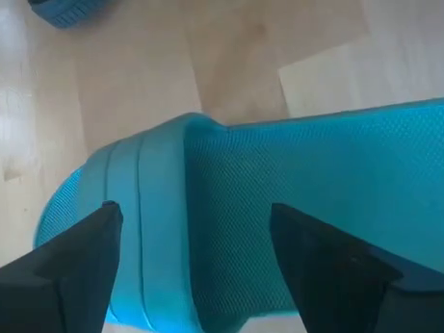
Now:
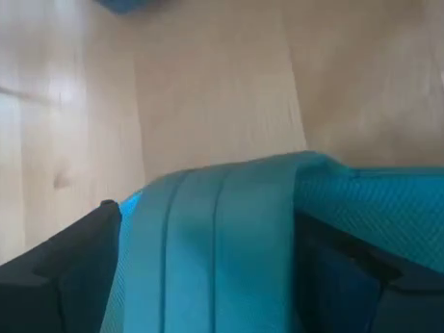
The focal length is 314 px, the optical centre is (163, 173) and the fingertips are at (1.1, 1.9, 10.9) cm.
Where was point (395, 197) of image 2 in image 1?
[249, 142]
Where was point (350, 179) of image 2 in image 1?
[224, 133]
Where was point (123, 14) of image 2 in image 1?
[63, 30]
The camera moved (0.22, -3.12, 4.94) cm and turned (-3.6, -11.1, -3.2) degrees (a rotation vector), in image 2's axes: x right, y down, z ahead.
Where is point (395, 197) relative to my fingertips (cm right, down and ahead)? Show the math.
Match in image 1: (249, 142)
Lens distortion: small
Corrected for the turn = (249, 142) rotated by (3.6, 11.1, 3.2) degrees = (322, 126)
Shift in x = 322 - 395 = -73 px
Pixels from centre = 322 - 163 = 159 px
Depth = (focal length * move right - pixels from centre * move ahead) / shift = (314 * 0.22 - 159 * 4.94) / (-73) = (69.08 - 785.46) / (-73) = -716.38 / (-73) = 9.8 cm
Right of the camera = (x - centre x) * depth / focal length = (395 - 163) * 9.8 / 314 = 7.2 cm
Down from the camera = (y - centre y) * depth / focal length = (197 - 173) * 9.8 / 314 = 0.7 cm
From the fingertips = (right, down, depth) - fingertips = (7.2, 0.7, 9.8) - (1.1, 1.9, 10.9) = (6.1, -1.2, -1.1) cm
Would the fingertips close on that exact spot? no
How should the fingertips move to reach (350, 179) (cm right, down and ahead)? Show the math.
Match in image 1: (224, 133)
Lens distortion: small
Corrected for the turn = (224, 133) rotated by (3.6, 11.1, 3.2) degrees = (294, 115)
Shift in y = 115 - 179 = -64 px
Pixels from centre = 115 - 173 = -58 px
Depth = (focal length * move down - pixels from centre * move ahead) / shift = (314 * (-3.12) - (-58) * 4.94) / (-64) = (-979.68 - (-286.52)) / (-64) = -693.16 / (-64) = 10.8 cm
Right of the camera = (x - centre x) * depth / focal length = (350 - 163) * 10.8 / 314 = 6.4 cm
Down from the camera = (y - centre y) * depth / focal length = (179 - 173) * 10.8 / 314 = 0.2 cm
From the fingertips = (right, down, depth) - fingertips = (6.4, 0.2, 10.8) - (1.1, 1.9, 10.9) = (5.3, -1.7, -0.1) cm
Would the fingertips close on that exact spot? no
